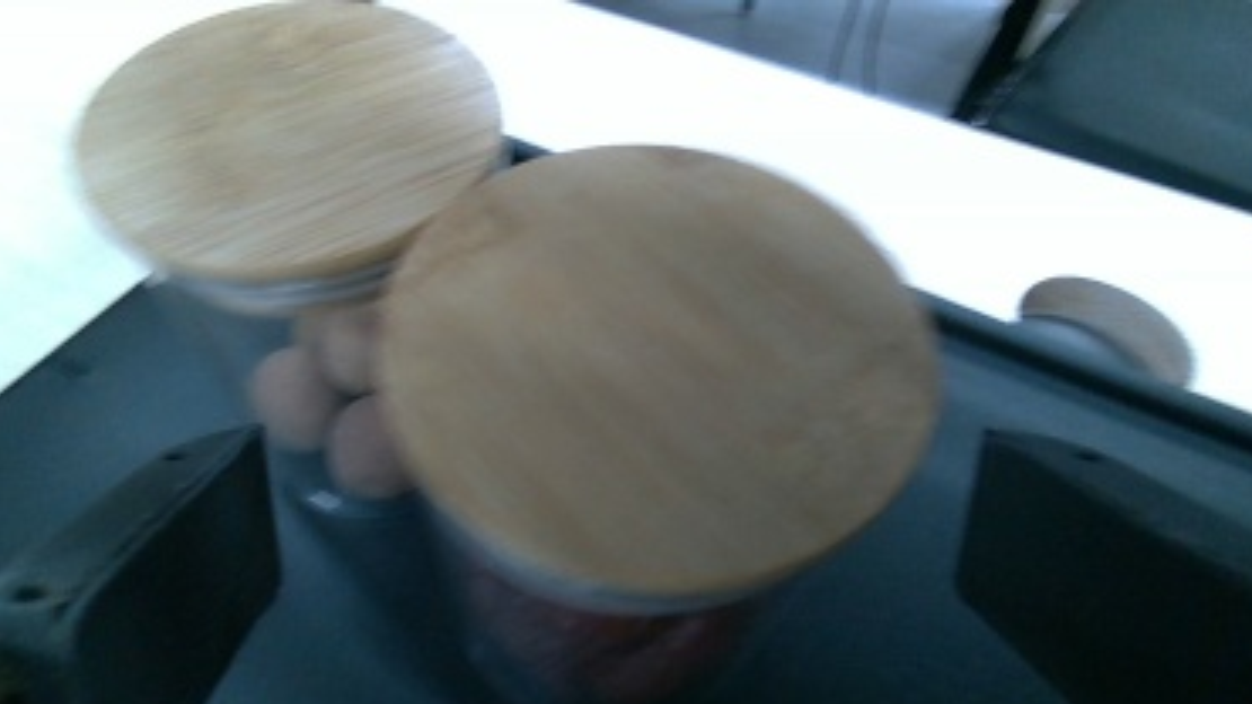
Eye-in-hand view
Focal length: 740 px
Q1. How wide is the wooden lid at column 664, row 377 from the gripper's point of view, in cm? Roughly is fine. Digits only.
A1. 6

